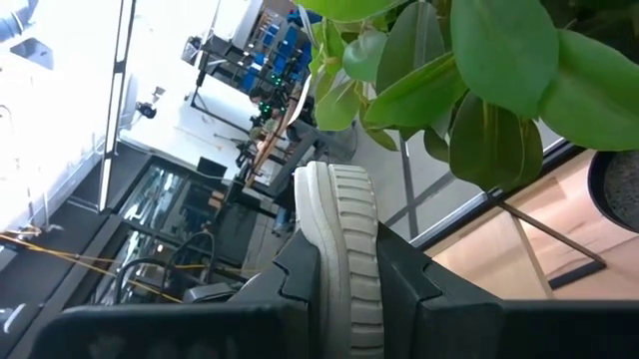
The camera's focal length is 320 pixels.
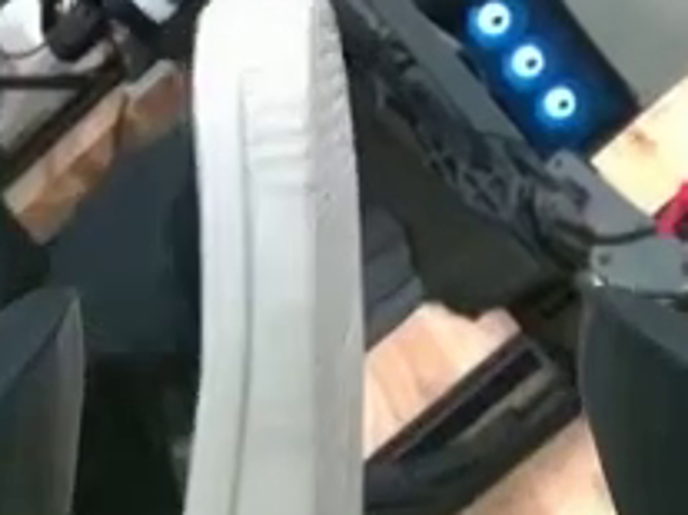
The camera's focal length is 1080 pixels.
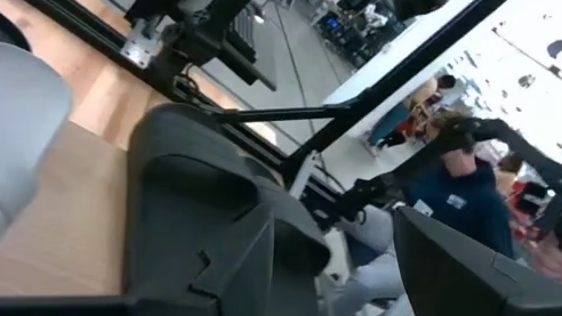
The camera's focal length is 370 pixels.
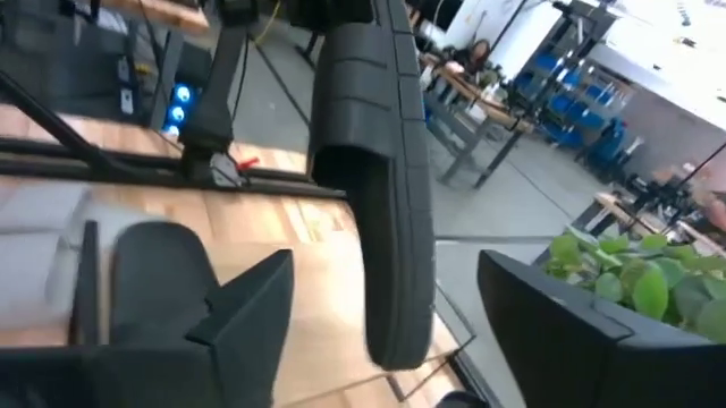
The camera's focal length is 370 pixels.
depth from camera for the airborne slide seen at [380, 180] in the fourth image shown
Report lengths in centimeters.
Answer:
21.4 cm
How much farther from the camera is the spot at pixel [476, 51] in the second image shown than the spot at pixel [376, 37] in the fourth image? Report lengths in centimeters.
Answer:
182.2 cm
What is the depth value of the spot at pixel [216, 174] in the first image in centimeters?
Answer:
424.3 cm
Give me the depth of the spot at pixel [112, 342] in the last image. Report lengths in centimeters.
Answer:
26.5 cm
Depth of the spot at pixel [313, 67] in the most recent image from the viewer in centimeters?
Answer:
458.9 cm
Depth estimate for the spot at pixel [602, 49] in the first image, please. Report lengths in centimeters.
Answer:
8.3 cm
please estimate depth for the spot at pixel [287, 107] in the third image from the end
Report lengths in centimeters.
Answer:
22.0 cm
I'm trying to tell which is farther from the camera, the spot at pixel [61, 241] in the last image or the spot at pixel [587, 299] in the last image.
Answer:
The spot at pixel [61, 241] in the last image
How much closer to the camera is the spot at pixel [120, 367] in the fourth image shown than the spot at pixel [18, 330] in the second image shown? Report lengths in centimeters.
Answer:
5.4 cm
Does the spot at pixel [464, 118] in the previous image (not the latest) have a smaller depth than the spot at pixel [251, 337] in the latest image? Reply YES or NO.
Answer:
NO
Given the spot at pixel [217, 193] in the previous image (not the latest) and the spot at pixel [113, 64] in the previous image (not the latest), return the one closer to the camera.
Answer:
The spot at pixel [217, 193] in the previous image (not the latest)
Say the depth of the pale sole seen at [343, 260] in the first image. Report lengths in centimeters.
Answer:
8.1 cm
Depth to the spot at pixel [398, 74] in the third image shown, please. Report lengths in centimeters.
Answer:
77.4 cm
